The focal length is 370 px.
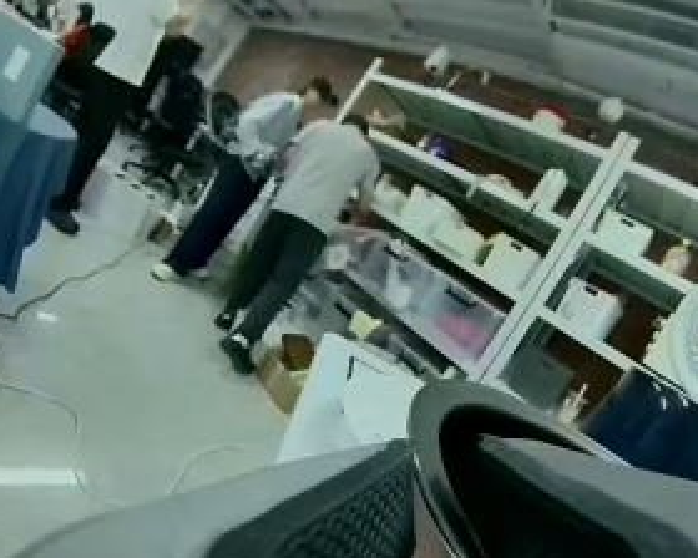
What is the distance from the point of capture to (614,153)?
145.2cm

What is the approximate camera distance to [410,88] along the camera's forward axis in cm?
237.5

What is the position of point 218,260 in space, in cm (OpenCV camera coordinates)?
(-100.7, -13.6, 291.8)

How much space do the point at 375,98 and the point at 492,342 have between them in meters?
2.197

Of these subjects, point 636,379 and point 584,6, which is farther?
point 584,6

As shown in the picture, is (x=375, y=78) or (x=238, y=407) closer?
(x=238, y=407)

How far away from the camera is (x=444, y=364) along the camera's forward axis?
181.1cm

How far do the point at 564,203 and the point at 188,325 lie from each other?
7.551 feet

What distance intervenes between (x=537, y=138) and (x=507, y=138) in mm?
333

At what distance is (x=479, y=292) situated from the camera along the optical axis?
6.155 feet

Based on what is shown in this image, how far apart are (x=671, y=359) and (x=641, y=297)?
5.394ft

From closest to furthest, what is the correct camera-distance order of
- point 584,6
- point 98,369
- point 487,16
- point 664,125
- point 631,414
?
point 631,414 → point 98,369 → point 584,6 → point 664,125 → point 487,16

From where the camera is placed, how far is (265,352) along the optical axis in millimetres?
1848

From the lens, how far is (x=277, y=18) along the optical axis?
15.472 feet

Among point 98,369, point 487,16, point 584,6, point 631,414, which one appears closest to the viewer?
point 631,414

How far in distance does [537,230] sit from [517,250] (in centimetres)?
39.0

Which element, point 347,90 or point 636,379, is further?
point 347,90

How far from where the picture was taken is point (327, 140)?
6.075ft

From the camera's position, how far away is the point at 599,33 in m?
1.588

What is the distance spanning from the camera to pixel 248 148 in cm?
214.6

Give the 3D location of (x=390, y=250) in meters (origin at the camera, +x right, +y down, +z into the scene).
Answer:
(0.218, -0.154, 2.018)

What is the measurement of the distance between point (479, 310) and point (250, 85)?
465.4cm

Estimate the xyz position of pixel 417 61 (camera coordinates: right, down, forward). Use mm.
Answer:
(578, -2069, 3189)
